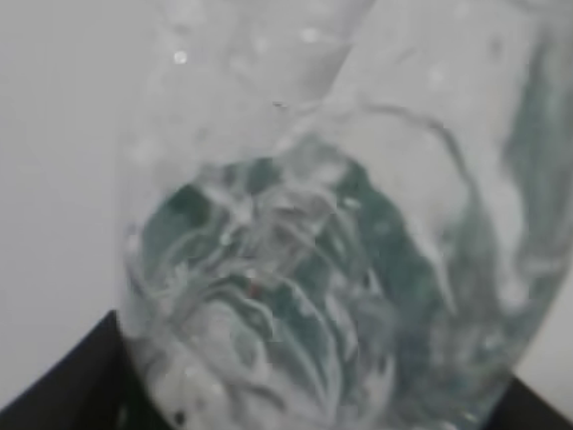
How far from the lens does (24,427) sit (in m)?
0.080

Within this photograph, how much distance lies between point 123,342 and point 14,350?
0.317 metres

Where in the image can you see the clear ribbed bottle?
[366,207]

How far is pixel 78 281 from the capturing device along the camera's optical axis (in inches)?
15.32

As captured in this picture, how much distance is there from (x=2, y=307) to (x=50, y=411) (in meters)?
0.330

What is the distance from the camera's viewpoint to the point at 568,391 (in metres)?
0.220

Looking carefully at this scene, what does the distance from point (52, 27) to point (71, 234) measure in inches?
4.91

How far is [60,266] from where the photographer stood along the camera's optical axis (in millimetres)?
388

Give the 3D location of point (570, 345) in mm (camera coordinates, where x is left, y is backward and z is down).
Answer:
(-96, -229, 44)

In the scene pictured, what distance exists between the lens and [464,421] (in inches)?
3.43

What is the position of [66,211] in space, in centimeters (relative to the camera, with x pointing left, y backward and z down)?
(13.0, -38.6, -0.2)

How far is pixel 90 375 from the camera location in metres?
0.093

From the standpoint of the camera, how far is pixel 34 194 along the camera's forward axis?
1.262 ft

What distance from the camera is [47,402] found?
0.086 m
